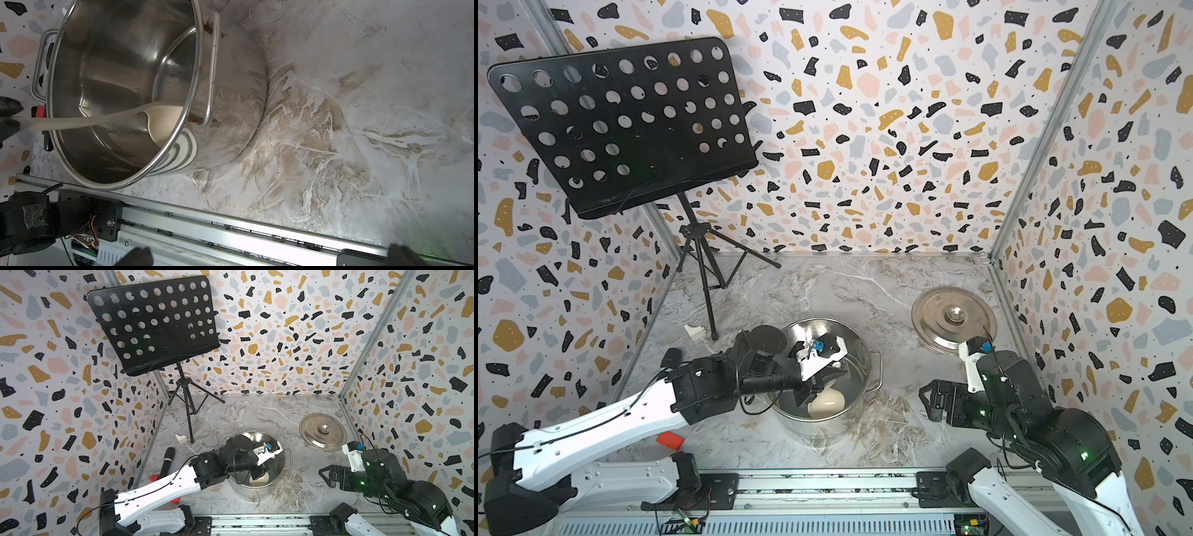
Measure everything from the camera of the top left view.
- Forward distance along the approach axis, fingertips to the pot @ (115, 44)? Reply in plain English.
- Projected onto the approach axis, the distance from the fingertips to the pot @ (115, 44) comes to 35.0 cm.
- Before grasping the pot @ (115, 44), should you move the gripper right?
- No.
